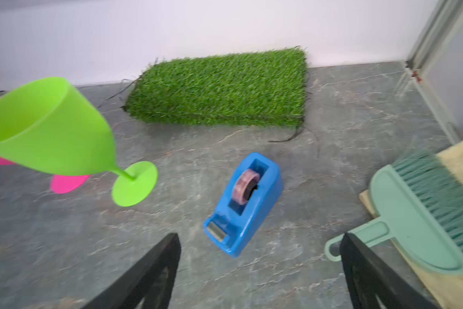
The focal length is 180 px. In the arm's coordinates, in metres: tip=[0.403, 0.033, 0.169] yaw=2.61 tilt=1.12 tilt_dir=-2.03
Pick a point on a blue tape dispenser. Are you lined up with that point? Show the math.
Blue tape dispenser: at (254, 188)
Spot straight below the gripper: (277, 271)
Error right in the picture ~ -0.022 m
Error up in the picture ~ 0.077 m
Picture right, in the arm's axes = (cos(yaw), sin(yaw)) = (cos(2.61), sin(2.61)) = (-0.862, 0.507)
Picture up, in the arm's axes = (-sin(yaw), cos(yaw)) = (-0.507, -0.862)
Move = error right * picture right + error up * picture up = -0.022 * (-0.862, 0.507) + 0.077 * (-0.507, -0.862) = (-0.020, -0.078) m
Goal = tip + move = (0.403, 0.033) + (-0.020, -0.078) = (0.383, -0.045) m
Distance to move = sqrt((-0.020)**2 + (-0.078)**2) = 0.081 m
Lined up (within 0.02 m)? 0.081 >= 0.02, so no
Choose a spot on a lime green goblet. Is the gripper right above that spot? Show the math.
Lime green goblet: at (55, 136)
Spot straight below the gripper: (277, 271)
Error right in the picture ~ -0.194 m
Error up in the picture ~ 0.087 m
Picture right, in the arm's axes = (cos(yaw), sin(yaw)) = (cos(2.61), sin(2.61)) = (-0.862, 0.507)
Picture up, in the arm's axes = (-sin(yaw), cos(yaw)) = (-0.507, -0.862)
Move = error right * picture right + error up * picture up = -0.194 * (-0.862, 0.507) + 0.087 * (-0.507, -0.862) = (0.123, -0.173) m
Goal = tip + move = (0.403, 0.033) + (0.123, -0.173) = (0.526, -0.140) m
Distance to move = sqrt(0.123**2 + (-0.173)**2) = 0.212 m
Lined up (within 0.02 m)? 0.212 >= 0.02, so no
